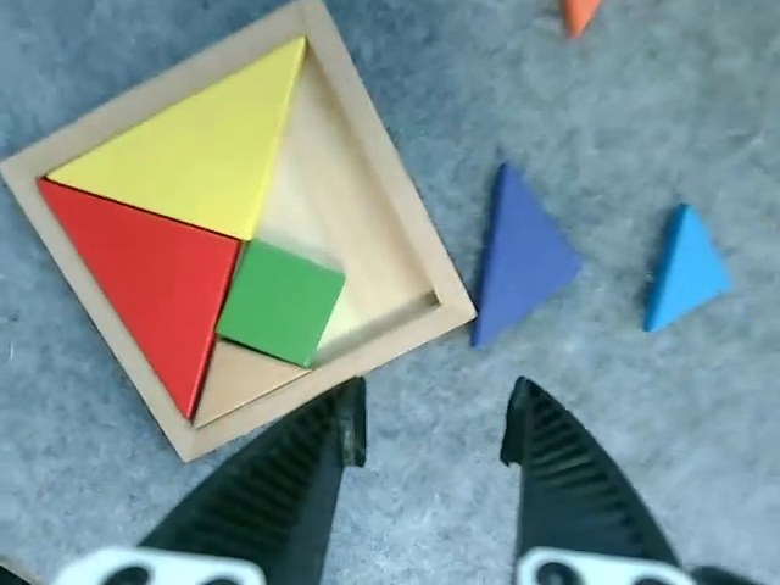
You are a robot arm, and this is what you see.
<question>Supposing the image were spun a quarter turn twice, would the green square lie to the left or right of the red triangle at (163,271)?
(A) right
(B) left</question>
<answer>B</answer>
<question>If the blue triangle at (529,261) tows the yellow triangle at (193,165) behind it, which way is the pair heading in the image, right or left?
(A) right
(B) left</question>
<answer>A</answer>
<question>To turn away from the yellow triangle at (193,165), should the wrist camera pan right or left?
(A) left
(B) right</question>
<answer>B</answer>
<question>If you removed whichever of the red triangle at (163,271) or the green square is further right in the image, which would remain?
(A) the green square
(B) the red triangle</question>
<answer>B</answer>
